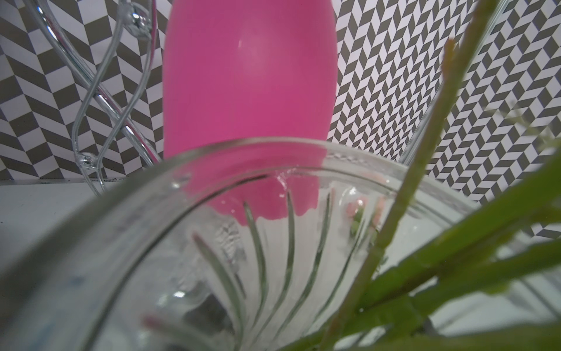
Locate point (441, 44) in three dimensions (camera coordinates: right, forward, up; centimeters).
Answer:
(39.7, 50.1, 32.0)

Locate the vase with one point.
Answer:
(170, 173)

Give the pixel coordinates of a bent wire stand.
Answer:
[100,100]

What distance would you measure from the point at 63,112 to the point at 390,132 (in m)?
0.715

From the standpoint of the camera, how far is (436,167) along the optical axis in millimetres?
685

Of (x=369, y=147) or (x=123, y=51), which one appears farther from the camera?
(x=369, y=147)

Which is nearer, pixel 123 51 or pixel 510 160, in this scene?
pixel 123 51

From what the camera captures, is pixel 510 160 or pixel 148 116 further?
pixel 510 160

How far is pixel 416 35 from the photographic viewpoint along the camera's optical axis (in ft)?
1.463

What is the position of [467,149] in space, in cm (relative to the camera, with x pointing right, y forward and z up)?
(56.7, 61.2, 8.3)

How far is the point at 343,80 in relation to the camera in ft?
1.402

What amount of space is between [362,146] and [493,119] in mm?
369

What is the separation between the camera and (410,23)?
16.55 inches

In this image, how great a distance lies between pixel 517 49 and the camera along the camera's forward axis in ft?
1.528

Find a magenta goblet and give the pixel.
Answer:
[249,90]

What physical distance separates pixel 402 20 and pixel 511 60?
327mm

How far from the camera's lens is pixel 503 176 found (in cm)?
57.7

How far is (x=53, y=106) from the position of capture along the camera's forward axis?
0.257 meters

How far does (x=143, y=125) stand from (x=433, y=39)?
65.9 centimetres

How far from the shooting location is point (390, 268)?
0.075 metres
